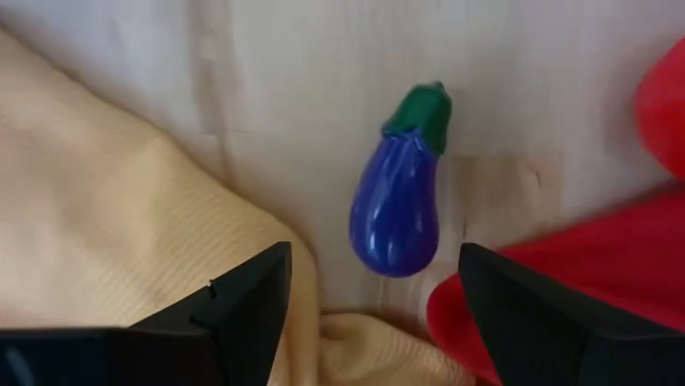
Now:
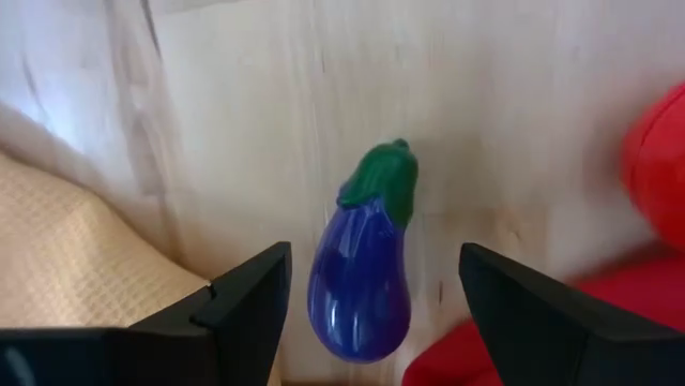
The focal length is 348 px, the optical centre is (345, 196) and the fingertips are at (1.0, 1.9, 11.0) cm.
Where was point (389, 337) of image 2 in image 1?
[418, 257]
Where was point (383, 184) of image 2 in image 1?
[421, 118]
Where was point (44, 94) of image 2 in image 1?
[125, 46]
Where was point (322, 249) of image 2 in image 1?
[366, 173]
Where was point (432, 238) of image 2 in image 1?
[462, 179]
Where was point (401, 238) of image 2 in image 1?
[434, 165]
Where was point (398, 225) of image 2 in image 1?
[433, 153]
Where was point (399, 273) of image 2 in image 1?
[431, 198]
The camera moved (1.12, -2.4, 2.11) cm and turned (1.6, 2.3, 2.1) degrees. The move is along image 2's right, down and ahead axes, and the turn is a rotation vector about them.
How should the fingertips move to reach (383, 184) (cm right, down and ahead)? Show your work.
In image 1: (421, 118)
Lens distortion: small
Corrected for the turn = (421, 118) rotated by (-1.6, -2.3, -2.1) degrees = (403, 126)
Shift in y = 126 - 184 = -58 px
Pixels from centre = 126 - 196 = -70 px
Depth = (focal length * move down - pixels from centre * move ahead) / shift = (348 * (-2.4) - (-70) * 2.11) / (-58) = (-835.2 - (-147.7)) / (-58) = -687.5 / (-58) = 11.9 cm
Right of the camera = (x - centre x) * depth / focal length = (383 - 345) * 11.9 / 348 = 1.3 cm
Down from the camera = (y - centre y) * depth / focal length = (184 - 196) * 11.9 / 348 = -0.4 cm
Offset = (right, down, depth) - fingertips = (1.3, -0.4, 11.9) - (1.0, 1.9, 11.0) = (0.3, -2.3, 0.9) cm
Is that point where the fingertips would close? no
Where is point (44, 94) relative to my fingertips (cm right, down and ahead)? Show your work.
In image 1: (125, 46)
Lens distortion: small
Corrected for the turn = (125, 46) rotated by (-1.6, -2.3, -2.1) degrees = (102, 62)
Shift in x = 102 - 44 = 58 px
Pixels from centre = 102 - 345 = -243 px
Depth = (focal length * move right - pixels from centre * move ahead) / shift = (348 * 1.12 - (-243) * 2.11) / 58 = (389.76 - (-512.73)) / 58 = 902.49 / 58 = 15.6 cm
Right of the camera ≈ -13.7 cm
Down from the camera ≈ -4.6 cm
Offset = (right, down, depth) - fingertips = (-13.7, -4.6, 15.6) - (1.0, 1.9, 11.0) = (-14.7, -6.5, 4.6) cm
Is that point where the fingertips would close? no
